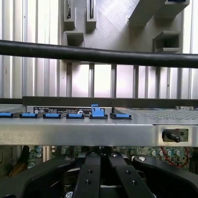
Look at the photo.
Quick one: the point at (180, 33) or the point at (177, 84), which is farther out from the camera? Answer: The point at (177, 84), it's more distant.
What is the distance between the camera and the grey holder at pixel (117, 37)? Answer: Around 0.283 metres.
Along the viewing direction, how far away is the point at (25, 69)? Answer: About 0.276 metres from the camera.
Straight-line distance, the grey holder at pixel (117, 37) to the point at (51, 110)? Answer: 0.167 metres or so.
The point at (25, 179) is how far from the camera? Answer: Roughly 0.080 metres from the viewpoint.
